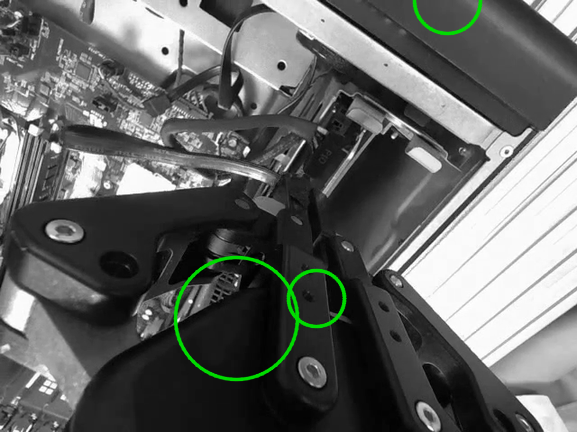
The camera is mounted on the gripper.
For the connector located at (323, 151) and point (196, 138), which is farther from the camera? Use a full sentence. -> Of the connector located at (323, 151) and point (196, 138), the more remote from the camera is point (196, 138).
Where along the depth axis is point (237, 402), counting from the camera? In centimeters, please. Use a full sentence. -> In this image, the depth of point (237, 402) is roughly 6.0 centimeters.
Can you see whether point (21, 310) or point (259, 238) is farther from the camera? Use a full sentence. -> Of point (21, 310) and point (259, 238), the one with the larger depth is point (259, 238).
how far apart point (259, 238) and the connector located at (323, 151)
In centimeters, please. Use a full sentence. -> The actual distance between point (259, 238) and the connector located at (323, 151) is close to 6.7 centimeters.
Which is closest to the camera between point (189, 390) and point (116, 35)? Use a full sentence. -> Of point (189, 390) and point (116, 35), the camera is closer to point (189, 390).
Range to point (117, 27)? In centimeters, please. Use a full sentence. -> Relative to the camera, point (117, 27) sits at a depth of 28.1 centimeters.
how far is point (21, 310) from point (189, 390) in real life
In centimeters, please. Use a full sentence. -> The segment joining point (189, 390) and point (21, 310) has a length of 3.6 centimeters.
